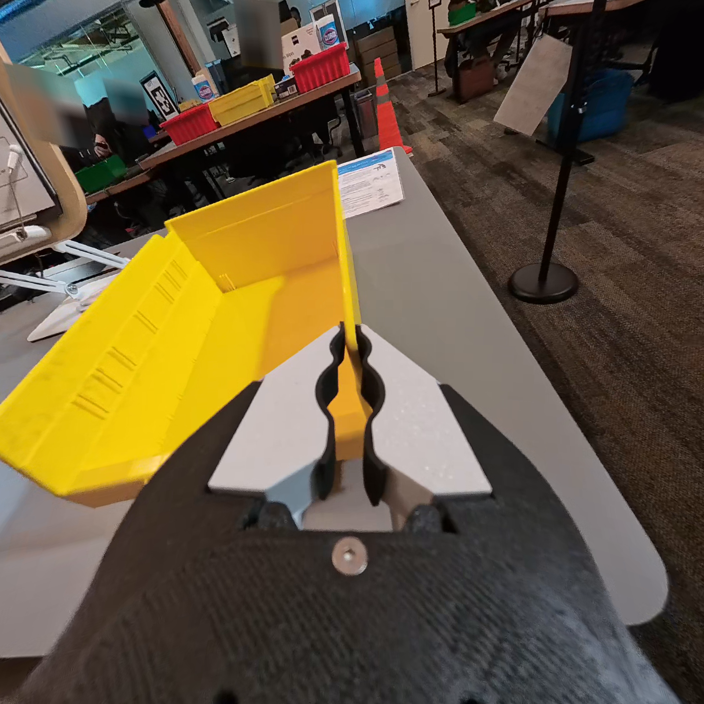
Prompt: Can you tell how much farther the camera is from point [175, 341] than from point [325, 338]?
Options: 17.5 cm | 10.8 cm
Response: 17.5 cm

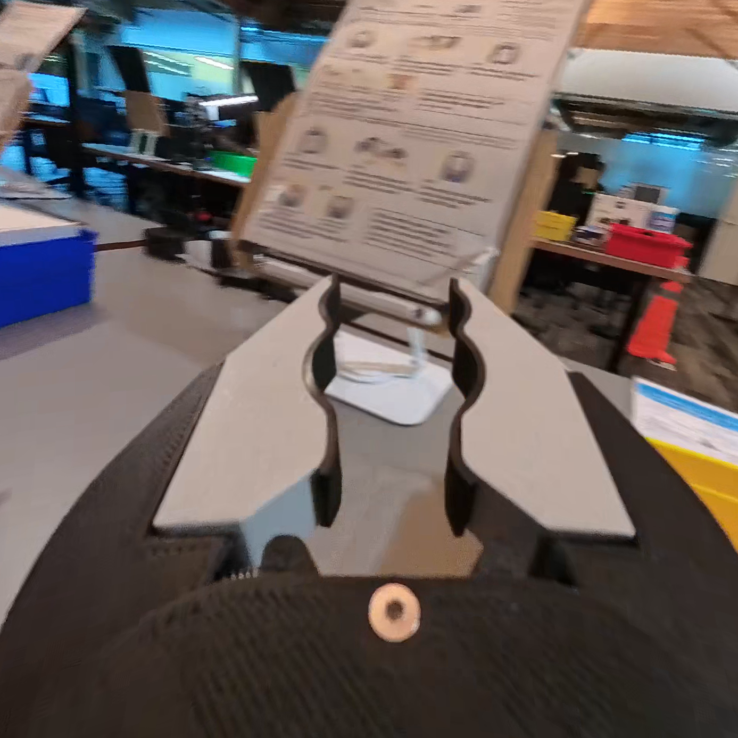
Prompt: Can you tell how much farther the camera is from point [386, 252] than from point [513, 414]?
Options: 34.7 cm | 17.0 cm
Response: 34.7 cm

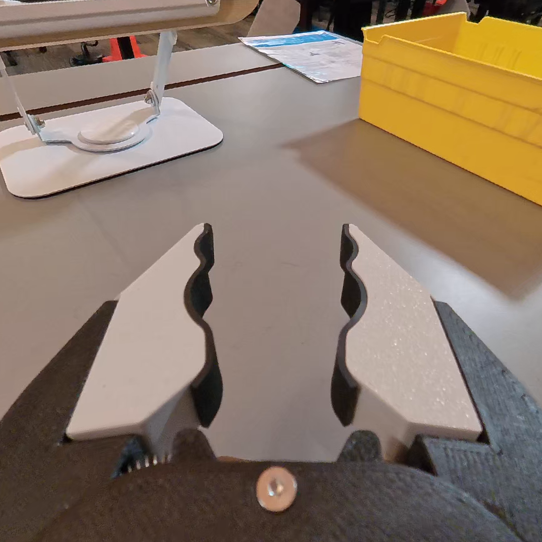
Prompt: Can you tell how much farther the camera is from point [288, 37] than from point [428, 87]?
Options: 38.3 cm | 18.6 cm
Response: 38.3 cm

